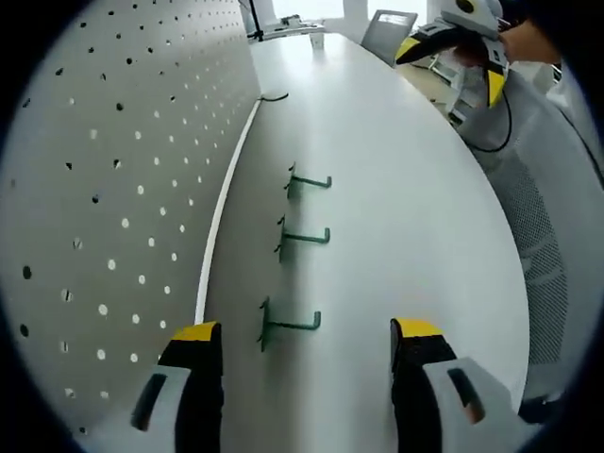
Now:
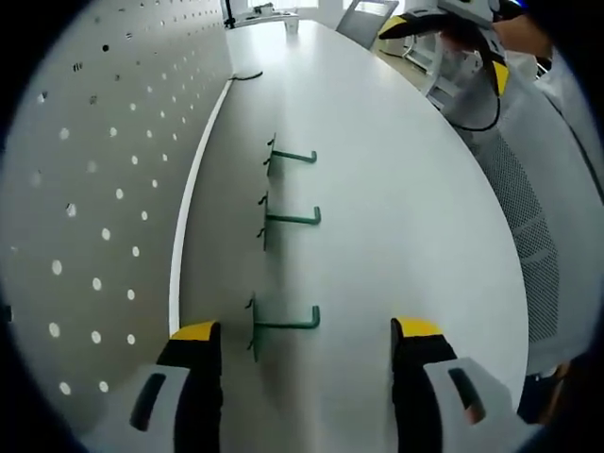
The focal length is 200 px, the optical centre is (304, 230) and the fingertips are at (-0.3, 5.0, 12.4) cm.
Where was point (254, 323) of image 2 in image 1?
[264, 321]
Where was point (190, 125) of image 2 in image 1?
[220, 150]
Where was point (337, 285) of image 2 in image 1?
[340, 295]
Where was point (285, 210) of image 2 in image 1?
[299, 230]
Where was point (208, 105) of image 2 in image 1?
[236, 127]
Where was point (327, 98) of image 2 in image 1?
[347, 122]
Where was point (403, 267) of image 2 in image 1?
[403, 282]
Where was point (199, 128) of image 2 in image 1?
[229, 152]
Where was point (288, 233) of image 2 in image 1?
[301, 249]
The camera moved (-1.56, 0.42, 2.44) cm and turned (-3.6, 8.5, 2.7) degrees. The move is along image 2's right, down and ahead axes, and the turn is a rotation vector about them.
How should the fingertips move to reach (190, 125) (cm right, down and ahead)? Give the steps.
In image 1: (220, 150)
Lens distortion: too large to triangulate
Estimated depth ≈ 15.4 cm
Right of the camera ≈ -11.3 cm
Down from the camera ≈ -10.3 cm
Offset = (right, down, depth) - fingertips = (-11.3, -10.3, 15.4) - (-0.3, 5.0, 12.4) = (-11.0, -15.3, 3.0) cm
Between the fingers? no
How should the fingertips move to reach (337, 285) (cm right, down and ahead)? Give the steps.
In image 1: (340, 295)
Lens distortion: small
With the camera's turn undone = (340, 295) rotated by (3.6, -8.5, -2.7) degrees = (312, 279)
Shift in x = 312 - 337 = -25 px
Pixels from centre = 312 - 304 = 8 px
Depth = (focal length * move right - pixels from centre * move ahead) / shift = (200 * (-1.56) - 8 * 2.44) / (-25) = (-312 - 19.52) / (-25) = -331.52 / (-25) = 13.3 cm
Right of the camera ≈ 2.3 cm
Down from the camera ≈ 3.8 cm
Offset = (right, down, depth) - fingertips = (2.3, 3.8, 13.3) - (-0.3, 5.0, 12.4) = (2.6, -1.2, 0.9) cm
Between the fingers? maybe
